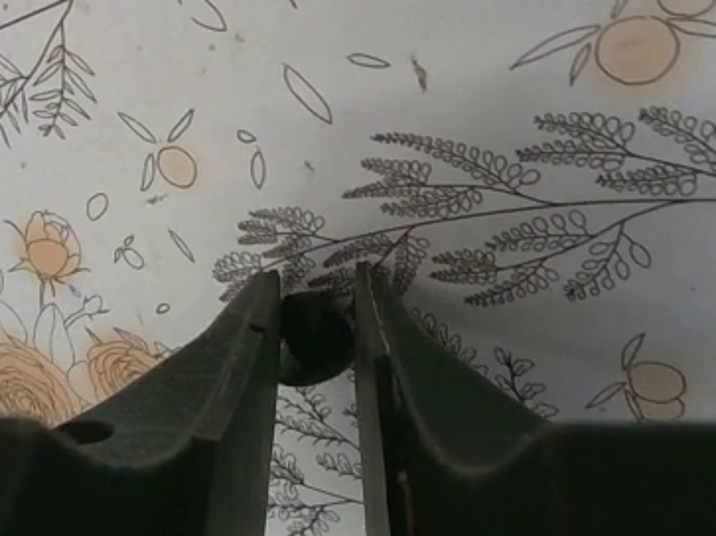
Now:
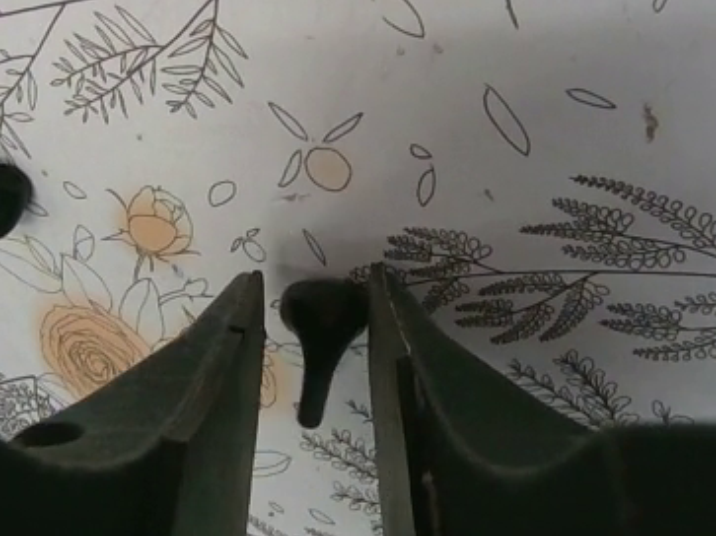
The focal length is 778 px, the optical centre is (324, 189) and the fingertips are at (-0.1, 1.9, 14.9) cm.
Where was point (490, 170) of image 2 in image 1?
[305, 143]
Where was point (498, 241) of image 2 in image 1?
[327, 210]
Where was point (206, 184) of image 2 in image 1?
[83, 200]
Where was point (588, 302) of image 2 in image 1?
[415, 257]
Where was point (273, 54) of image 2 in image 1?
[113, 67]
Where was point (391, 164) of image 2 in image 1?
[226, 153]
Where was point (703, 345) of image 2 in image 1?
[520, 283]
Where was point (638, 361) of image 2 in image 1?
[471, 309]
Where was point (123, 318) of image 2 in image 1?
[38, 348]
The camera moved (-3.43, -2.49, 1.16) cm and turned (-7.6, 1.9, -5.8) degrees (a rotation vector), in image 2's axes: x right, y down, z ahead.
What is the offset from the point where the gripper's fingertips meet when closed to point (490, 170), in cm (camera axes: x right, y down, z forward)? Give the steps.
Same point in image 1: (305, 143)
Lens distortion: small
With the camera's turn undone = (305, 143) rotated by (7.6, -1.9, 5.8) degrees = (289, 35)
Shift in x = 289 − 490 = -201 px
Pixels from centre = 289 − 324 = -35 px
Depth = (focal length × move right − pixels from centre × move ahead) ÷ shift = (778 × (-3.43) − (-35) × 1.16) ÷ (-201) = (-2668.54 − (-40.6)) ÷ (-201) = -2627.94 ÷ (-201) = 13.1 cm
Right of the camera = (x − centre x) × depth ÷ focal length = (490 − 324) × 13.1 ÷ 778 = 2.8 cm
Down from the camera = (y − centre y) × depth ÷ focal length = (170 − 189) × 13.1 ÷ 778 = -0.3 cm
Offset = (right, down, depth) − fingertips = (2.8, -0.3, 13.1) − (-0.1, 1.9, 14.9) = (2.9, -2.2, -1.8) cm
Between the fingers? no
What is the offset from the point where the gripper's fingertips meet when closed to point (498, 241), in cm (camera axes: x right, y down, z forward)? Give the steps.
Same point in image 1: (327, 210)
Lens distortion: small
With the camera's turn undone = (327, 210) rotated by (7.6, -1.9, 5.8) degrees = (304, 106)
Shift in x = 304 − 498 = -194 px
Pixels from centre = 304 − 324 = -20 px
Depth = (focal length × move right − pixels from centre × move ahead) ÷ shift = (778 × (-3.43) − (-20) × 1.16) ÷ (-194) = (-2668.54 − (-23.2)) ÷ (-194) = -2645.34 ÷ (-194) = 13.6 cm
Right of the camera = (x − centre x) × depth ÷ focal length = (498 − 324) × 13.6 ÷ 778 = 3.0 cm
Down from the camera = (y − centre y) × depth ÷ focal length = (241 − 189) × 13.6 ÷ 778 = 0.9 cm
Offset = (right, down, depth) − fingertips = (3.0, 0.9, 13.6) − (-0.1, 1.9, 14.9) = (3.1, -1.0, -1.3) cm
Between the fingers? maybe
